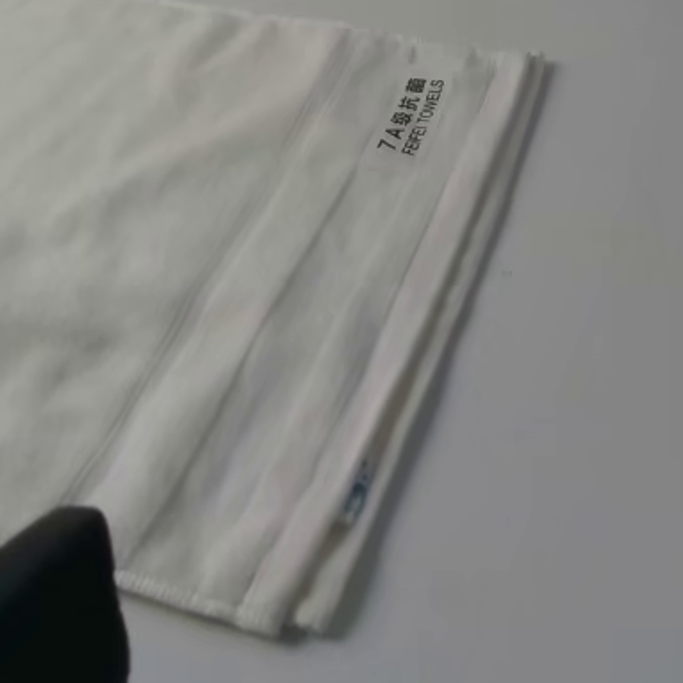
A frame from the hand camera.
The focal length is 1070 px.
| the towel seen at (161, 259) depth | 50 cm. |
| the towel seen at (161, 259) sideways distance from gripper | 16 cm left. |
